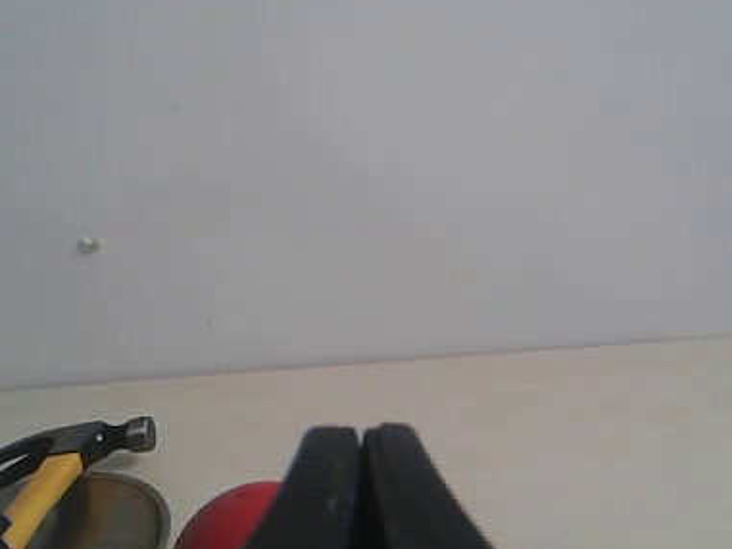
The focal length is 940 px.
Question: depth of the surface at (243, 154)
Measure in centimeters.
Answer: 69.6 centimeters

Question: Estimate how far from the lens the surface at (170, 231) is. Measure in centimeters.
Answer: 73.4 centimeters

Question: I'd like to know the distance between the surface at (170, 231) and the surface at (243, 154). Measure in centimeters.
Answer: 9.1 centimeters

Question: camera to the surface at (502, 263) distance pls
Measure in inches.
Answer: 27.2 inches

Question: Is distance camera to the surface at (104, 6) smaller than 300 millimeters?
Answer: No

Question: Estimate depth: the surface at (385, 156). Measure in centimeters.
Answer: 67.4 centimeters

